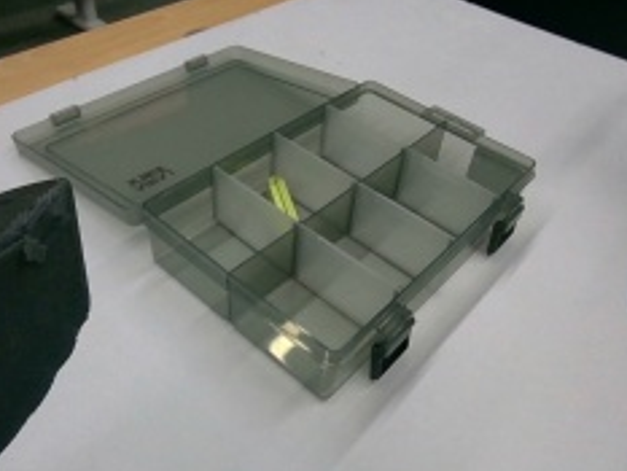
more remote of the point at (92, 469) and the point at (386, 243) ... the point at (386, 243)
depth of the point at (550, 364) ... 29.7 cm
depth gap the point at (351, 230) vs the point at (243, 437) ... 9.1 cm
the point at (383, 200) depth (from camera) ... 31.8 cm
the point at (550, 364) distance from the point at (386, 243) ... 10.6 cm
real distance the point at (243, 437) to the point at (92, 469) ... 6.2 cm
est. distance the point at (383, 200) to the point at (351, 230) ... 3.6 cm
